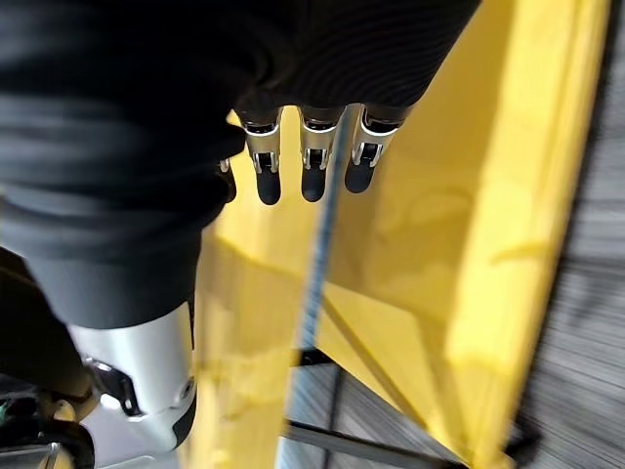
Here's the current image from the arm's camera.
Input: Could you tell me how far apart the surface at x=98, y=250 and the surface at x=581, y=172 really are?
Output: about 25.5 inches
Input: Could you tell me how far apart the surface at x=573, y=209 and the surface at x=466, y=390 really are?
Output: about 13.0 inches
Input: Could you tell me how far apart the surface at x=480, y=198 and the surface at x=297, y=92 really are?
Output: about 16.5 inches
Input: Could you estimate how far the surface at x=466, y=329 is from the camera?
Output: about 16.8 inches
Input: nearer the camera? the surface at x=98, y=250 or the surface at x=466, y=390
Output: the surface at x=98, y=250
